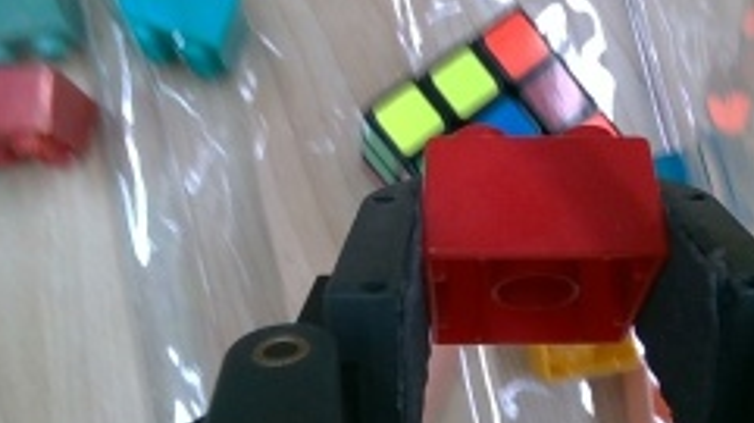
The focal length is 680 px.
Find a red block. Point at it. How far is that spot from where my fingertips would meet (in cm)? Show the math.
Where the fingertips would meet: pixel (531, 225), depth ~ 11.2 cm
Red block: pixel (539, 233), depth ~ 8.7 cm
Ahead = object depth - fingertip depth = 8.7 - 11.2 = -2.5 cm
Right of the fingertips ~ -0.1 cm
Down from the fingertips ~ 0.0 cm
Total distance = sqrt(ahead**2 + right**2 + down**2) = sqrt((-2.5)**2 + (-0.1)**2 + 0.0**2) = 2.5 cm
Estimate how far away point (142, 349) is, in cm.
21.4
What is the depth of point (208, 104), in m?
0.230
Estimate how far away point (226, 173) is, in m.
0.227
